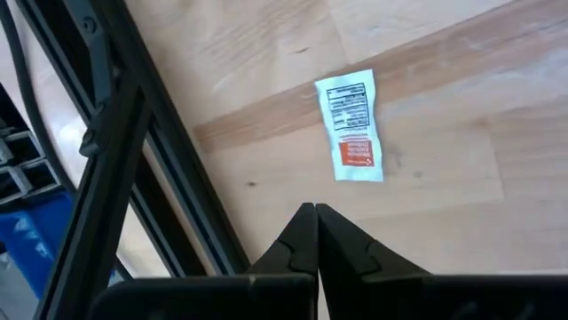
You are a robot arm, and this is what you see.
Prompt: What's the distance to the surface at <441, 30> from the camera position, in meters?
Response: 0.133m

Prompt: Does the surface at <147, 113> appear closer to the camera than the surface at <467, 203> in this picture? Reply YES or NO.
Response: NO

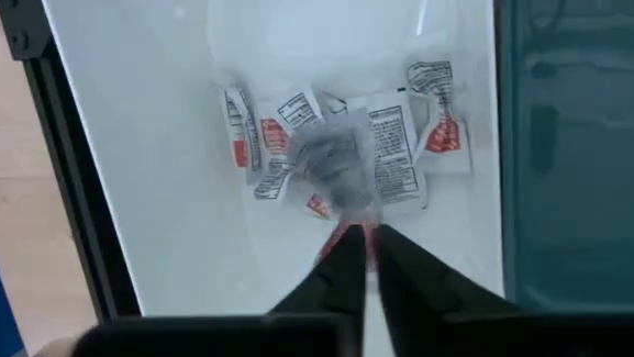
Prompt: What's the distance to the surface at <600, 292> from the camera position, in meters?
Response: 0.159m

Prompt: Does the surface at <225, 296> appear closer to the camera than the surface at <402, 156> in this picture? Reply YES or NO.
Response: NO

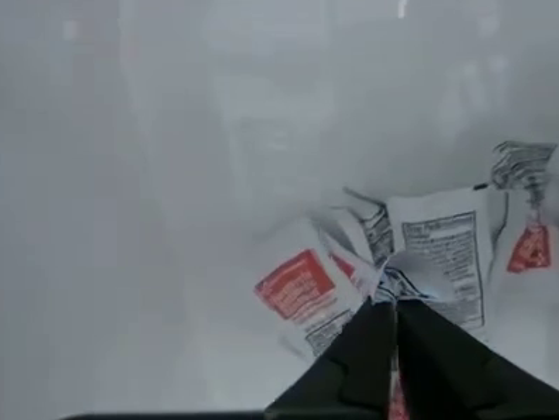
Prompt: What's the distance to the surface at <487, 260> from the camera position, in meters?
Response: 0.122m

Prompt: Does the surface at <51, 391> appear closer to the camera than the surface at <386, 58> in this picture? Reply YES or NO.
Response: NO

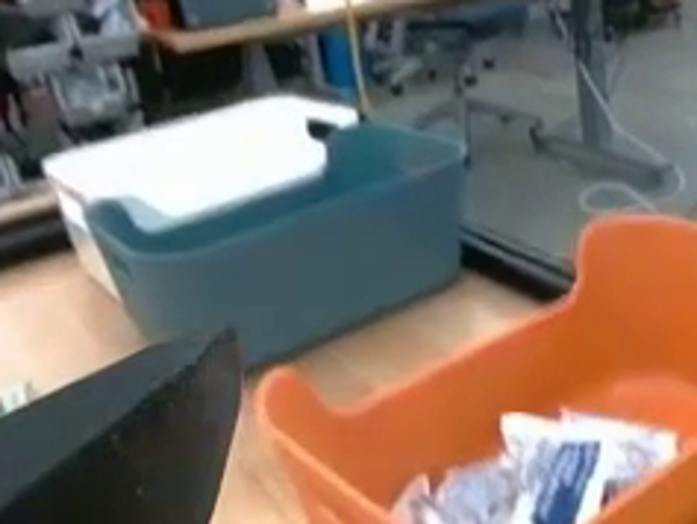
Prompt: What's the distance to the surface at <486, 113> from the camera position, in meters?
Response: 2.947m

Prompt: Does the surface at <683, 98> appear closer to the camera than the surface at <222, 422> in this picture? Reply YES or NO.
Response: NO

